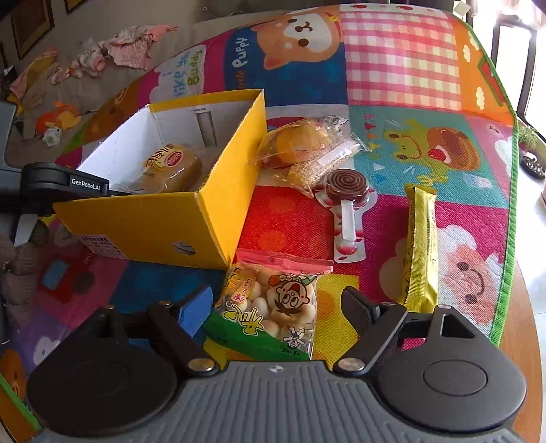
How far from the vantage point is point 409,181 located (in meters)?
0.244

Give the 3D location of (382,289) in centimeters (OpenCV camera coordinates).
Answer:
(7.6, 4.3, 16.9)

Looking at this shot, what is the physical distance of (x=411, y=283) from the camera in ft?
0.503

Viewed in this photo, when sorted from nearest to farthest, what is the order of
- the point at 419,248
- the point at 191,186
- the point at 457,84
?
the point at 419,248 → the point at 191,186 → the point at 457,84

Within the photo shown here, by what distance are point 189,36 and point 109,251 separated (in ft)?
3.487

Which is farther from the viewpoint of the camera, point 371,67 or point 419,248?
point 371,67

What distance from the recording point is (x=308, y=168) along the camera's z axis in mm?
236

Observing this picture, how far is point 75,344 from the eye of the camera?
52 mm

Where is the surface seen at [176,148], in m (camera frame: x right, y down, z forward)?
(-0.111, -0.091, 0.259)

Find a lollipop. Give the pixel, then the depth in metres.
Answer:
(346,191), 0.223 metres

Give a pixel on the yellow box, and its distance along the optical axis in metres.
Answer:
(153,218), 0.152 metres

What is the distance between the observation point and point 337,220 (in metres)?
0.215

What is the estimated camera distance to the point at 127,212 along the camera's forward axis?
0.152 meters

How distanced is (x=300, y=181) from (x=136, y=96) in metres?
0.419

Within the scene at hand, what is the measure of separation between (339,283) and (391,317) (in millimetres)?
98

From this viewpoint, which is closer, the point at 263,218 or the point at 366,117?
the point at 263,218

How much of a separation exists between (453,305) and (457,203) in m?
0.121

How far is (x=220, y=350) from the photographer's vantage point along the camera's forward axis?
14.2cm

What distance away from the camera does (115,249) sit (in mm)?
194

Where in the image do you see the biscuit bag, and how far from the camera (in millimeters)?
(273, 306), 130 millimeters
